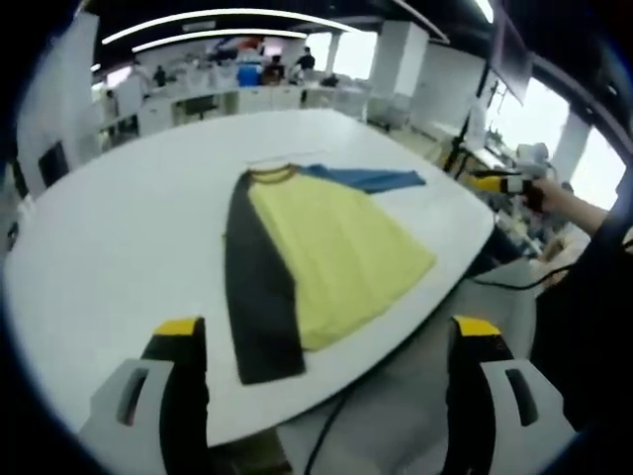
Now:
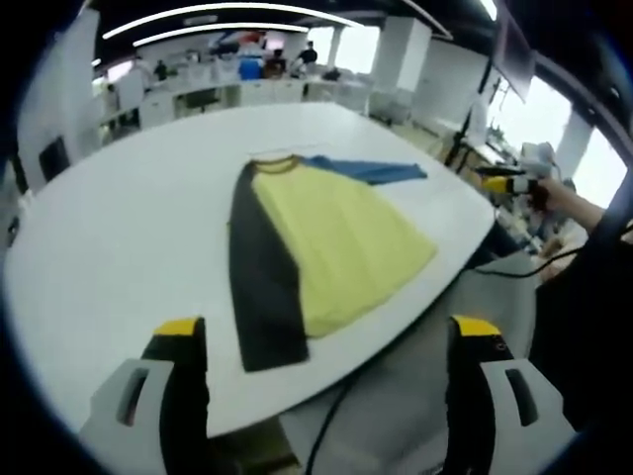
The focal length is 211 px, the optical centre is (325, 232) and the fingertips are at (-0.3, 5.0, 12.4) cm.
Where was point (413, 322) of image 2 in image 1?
[412, 333]
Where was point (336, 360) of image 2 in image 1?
[334, 372]
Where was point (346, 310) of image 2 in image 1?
[343, 322]
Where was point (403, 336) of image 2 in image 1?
[400, 349]
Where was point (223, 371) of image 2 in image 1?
[222, 375]
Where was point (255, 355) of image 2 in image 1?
[252, 368]
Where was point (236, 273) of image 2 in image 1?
[232, 285]
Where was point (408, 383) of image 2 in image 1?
[407, 394]
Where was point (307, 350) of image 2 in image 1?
[303, 362]
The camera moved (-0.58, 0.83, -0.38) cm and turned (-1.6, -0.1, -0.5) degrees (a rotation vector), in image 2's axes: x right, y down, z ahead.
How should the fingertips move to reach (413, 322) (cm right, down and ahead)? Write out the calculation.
In image 1: (412, 333)
Lens distortion: too large to triangulate
Estimated depth ≈ 29.4 cm
Right of the camera ≈ 14.2 cm
Down from the camera ≈ 14.4 cm
Offset = (right, down, depth) - fingertips = (14.2, 14.4, 29.4) - (-0.3, 5.0, 12.4) = (14.5, 9.4, 17.0) cm
If I closed now, would that point be between the fingertips? no
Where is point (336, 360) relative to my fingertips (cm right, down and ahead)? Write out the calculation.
In image 1: (334, 372)
Lens distortion: too large to triangulate
Estimated depth ≈ 23.7 cm
Right of the camera ≈ 1.5 cm
Down from the camera ≈ 16.7 cm
Offset = (right, down, depth) - fingertips = (1.5, 16.7, 23.7) - (-0.3, 5.0, 12.4) = (1.8, 11.7, 11.3) cm
If I closed now, would that point be between the fingertips? no
